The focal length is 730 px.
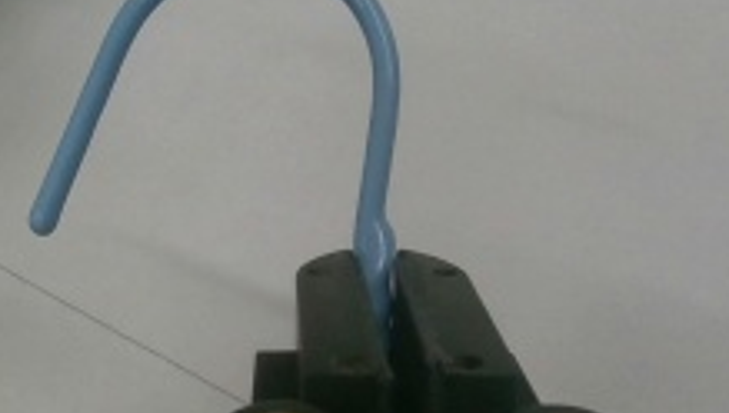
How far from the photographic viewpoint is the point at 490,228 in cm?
19.1

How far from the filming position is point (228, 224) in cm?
20.2

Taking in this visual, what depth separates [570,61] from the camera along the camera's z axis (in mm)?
217

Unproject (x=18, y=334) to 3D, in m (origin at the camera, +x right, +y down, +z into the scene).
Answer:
(-0.096, 0.035, 0.191)

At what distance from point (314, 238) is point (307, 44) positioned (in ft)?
0.231

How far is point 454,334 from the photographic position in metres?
0.084

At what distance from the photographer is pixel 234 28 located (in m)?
0.242

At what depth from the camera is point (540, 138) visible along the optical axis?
204mm

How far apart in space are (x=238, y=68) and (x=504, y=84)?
0.082 metres

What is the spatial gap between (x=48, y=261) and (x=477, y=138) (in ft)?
0.417

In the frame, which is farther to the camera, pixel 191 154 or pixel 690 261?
pixel 191 154

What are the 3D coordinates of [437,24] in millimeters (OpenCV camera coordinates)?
(22, -55, 231)

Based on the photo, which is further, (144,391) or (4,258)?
(4,258)

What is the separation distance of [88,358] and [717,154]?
0.172 meters

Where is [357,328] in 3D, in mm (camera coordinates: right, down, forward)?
(-1, 15, 85)

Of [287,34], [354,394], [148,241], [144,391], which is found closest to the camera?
[354,394]

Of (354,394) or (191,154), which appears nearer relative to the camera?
(354,394)

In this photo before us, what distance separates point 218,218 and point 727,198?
132 mm

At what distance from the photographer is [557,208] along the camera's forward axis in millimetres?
192

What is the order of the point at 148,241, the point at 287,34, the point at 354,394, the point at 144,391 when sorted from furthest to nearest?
the point at 287,34 > the point at 148,241 > the point at 144,391 > the point at 354,394

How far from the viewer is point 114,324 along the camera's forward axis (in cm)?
18.9

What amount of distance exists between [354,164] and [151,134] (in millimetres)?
65

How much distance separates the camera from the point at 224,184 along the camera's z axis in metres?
0.209
